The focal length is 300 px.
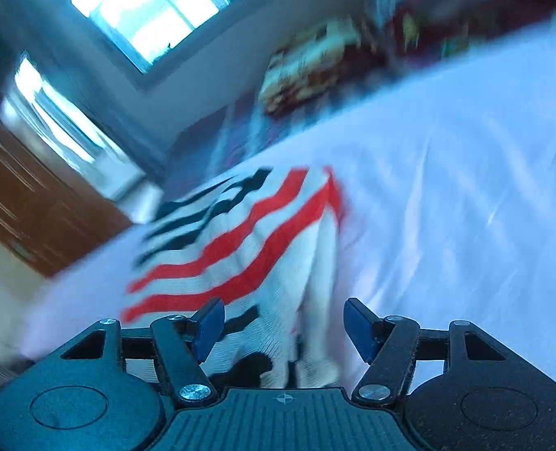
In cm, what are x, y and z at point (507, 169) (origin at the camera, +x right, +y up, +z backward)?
(17.0, 4.3, -17.8)

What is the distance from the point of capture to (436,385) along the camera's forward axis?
53 millimetres

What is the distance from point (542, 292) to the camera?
0.396ft

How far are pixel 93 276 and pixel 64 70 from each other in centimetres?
156.9

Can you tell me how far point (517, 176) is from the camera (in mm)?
169

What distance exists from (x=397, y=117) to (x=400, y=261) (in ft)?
0.565

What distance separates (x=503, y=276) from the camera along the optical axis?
0.142m

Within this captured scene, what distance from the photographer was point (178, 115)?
5.678 feet

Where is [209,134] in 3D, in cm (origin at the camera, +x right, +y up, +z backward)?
(-34.8, 46.3, -147.4)

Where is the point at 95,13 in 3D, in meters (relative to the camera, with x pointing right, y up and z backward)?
(-1.152, 1.327, -1.303)

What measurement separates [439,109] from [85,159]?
4.339 m

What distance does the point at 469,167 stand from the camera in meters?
0.200

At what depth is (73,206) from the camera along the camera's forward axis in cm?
210.6

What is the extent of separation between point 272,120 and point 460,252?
3.468 feet

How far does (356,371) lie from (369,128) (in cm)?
23.9

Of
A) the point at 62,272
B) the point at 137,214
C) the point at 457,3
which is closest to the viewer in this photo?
the point at 457,3

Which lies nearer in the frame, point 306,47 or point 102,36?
point 306,47

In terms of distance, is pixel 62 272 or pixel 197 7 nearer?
pixel 197 7

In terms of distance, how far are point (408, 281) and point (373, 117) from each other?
0.672ft

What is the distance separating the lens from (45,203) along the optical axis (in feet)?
6.148

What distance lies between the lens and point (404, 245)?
0.196 m

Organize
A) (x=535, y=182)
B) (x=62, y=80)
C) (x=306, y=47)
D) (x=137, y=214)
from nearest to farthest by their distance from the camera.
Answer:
(x=535, y=182) → (x=306, y=47) → (x=62, y=80) → (x=137, y=214)

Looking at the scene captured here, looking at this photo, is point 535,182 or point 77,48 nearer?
point 535,182
